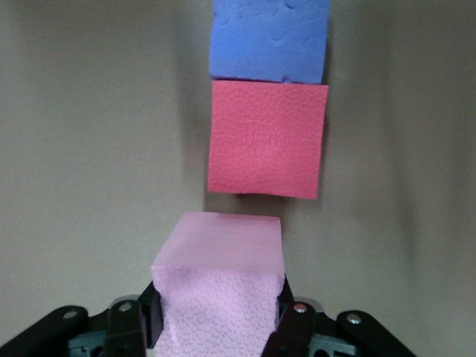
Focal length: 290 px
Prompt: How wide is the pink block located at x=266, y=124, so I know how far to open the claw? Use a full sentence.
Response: Side to side, the width of the pink block located at x=266, y=124 is about 59 mm.

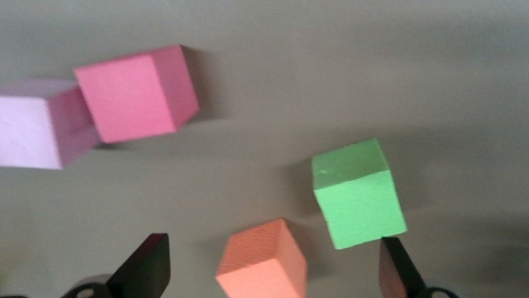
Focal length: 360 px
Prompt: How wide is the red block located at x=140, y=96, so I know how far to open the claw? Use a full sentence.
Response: Side to side, the width of the red block located at x=140, y=96 is about 79 mm.

